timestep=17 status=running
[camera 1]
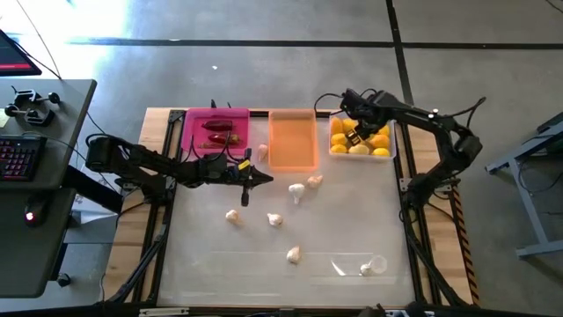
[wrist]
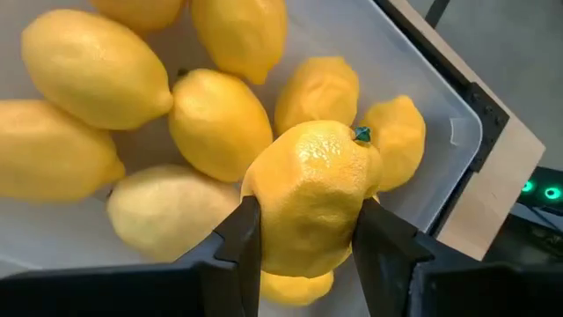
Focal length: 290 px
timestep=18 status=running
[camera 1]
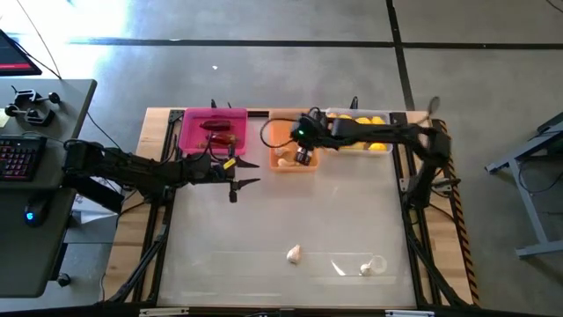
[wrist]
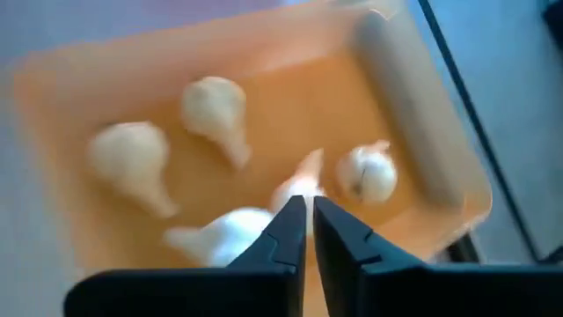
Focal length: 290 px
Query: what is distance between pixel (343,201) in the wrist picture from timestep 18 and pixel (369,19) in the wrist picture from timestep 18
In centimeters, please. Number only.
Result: 15.6
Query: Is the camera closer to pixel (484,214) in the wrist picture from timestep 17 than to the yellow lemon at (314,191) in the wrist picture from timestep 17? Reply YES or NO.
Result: NO
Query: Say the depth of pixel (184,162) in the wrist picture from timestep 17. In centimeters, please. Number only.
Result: 18.8
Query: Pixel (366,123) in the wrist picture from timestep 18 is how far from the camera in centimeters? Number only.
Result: 26.4
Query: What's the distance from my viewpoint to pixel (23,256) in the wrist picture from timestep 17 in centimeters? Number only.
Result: 17.5
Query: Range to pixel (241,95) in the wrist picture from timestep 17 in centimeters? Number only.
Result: 15.6
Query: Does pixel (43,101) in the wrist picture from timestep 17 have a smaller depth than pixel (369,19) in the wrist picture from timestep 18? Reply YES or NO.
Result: YES
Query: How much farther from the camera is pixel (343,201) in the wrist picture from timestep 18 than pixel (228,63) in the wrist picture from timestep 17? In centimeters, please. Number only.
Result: 8.8
